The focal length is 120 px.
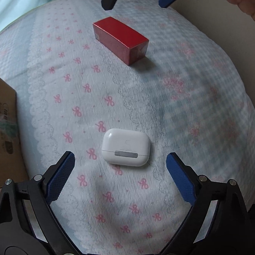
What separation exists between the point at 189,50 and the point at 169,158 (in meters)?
0.229

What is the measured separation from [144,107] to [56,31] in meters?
0.265

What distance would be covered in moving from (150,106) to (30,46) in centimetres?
29.4

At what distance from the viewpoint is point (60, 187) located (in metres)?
0.076

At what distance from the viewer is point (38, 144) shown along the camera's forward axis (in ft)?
0.448

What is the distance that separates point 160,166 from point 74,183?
112 mm

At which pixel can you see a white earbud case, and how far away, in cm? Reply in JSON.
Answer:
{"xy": [125, 147], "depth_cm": 13.6}

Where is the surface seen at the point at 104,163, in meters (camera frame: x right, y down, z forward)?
(-0.029, 0.044, 0.143)

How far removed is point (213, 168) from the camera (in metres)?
0.148

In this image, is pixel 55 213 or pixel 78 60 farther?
pixel 78 60

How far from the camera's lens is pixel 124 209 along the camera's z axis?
0.428 ft

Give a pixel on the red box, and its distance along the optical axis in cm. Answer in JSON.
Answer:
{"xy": [121, 40], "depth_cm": 14.0}

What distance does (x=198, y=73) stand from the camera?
185mm

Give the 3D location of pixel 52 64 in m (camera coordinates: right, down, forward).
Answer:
(-0.130, -0.107, 0.158)

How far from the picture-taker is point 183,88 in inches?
6.90

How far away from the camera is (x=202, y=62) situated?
19.2cm

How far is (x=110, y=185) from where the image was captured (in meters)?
0.137

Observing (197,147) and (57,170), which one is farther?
(197,147)

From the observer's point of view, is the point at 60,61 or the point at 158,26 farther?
the point at 158,26
